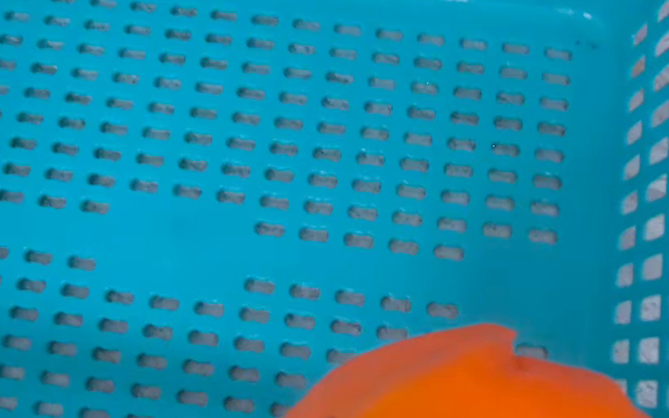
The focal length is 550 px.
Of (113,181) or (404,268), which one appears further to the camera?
(113,181)

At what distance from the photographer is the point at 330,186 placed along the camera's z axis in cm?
19.0

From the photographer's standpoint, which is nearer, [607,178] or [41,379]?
[607,178]

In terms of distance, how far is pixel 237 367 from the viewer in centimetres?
18.1

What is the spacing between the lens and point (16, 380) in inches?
7.57

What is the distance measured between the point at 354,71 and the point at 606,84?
0.284ft

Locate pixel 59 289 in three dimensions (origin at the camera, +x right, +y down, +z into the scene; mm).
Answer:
(-87, 26, 198)

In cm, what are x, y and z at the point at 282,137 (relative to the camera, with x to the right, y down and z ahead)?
(-1.6, -2.2, 19.7)

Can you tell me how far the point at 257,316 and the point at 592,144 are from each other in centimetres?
12.3

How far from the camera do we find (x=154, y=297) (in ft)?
0.628

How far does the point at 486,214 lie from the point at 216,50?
109 millimetres

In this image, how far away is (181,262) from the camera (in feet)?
0.629

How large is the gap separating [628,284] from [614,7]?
0.088 m

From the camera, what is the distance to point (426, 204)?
0.181m

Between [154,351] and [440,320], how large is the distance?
0.303ft

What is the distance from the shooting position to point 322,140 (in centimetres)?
19.4

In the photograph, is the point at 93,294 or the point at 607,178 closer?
the point at 607,178

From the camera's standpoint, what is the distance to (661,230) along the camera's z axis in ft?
0.457

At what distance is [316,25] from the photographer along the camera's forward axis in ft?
0.675

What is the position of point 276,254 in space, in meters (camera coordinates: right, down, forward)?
(-0.017, 0.015, 0.186)

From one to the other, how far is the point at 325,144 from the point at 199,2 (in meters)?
0.069
